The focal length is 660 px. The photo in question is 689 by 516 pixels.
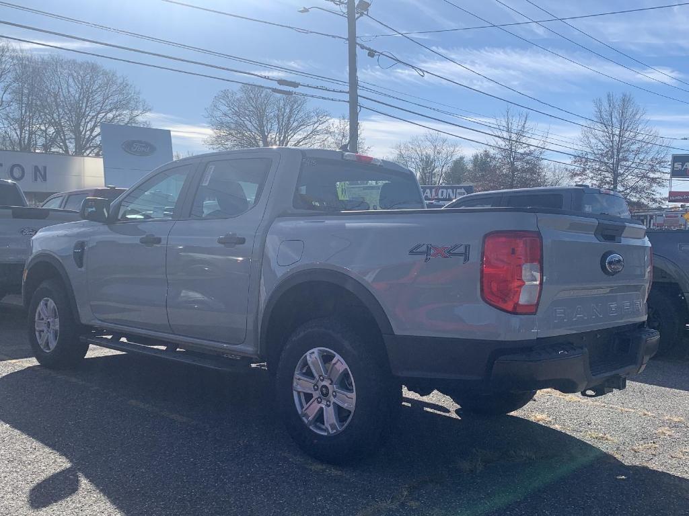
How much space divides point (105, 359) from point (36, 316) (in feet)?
2.91

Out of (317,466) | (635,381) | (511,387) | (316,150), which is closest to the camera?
(511,387)

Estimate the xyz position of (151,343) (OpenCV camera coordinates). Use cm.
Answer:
(-161, 71, 549)

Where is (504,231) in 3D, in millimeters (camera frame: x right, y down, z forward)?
(795, -132, 3279)

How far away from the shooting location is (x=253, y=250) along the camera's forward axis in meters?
4.39

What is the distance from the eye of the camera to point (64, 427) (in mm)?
4539

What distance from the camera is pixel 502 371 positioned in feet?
10.7

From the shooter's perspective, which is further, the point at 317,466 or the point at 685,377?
the point at 685,377

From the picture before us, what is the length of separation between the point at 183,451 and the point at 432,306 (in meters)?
1.87

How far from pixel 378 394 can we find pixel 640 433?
2198 mm

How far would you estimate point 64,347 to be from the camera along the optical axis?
606 centimetres

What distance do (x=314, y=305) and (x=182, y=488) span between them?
1370 mm

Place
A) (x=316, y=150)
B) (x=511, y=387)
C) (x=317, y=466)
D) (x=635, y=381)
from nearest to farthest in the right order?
(x=511, y=387) → (x=317, y=466) → (x=316, y=150) → (x=635, y=381)

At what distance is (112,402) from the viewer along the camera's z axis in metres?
5.20

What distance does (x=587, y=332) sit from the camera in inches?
145

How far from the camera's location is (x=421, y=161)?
205 ft

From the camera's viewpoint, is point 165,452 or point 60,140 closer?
point 165,452

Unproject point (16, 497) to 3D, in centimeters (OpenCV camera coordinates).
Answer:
(-169, 124, 340)

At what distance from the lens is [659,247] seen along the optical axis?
7.39 m

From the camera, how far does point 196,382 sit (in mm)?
5980

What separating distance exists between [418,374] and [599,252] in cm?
127

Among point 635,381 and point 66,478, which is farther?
point 635,381

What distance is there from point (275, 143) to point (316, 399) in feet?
149
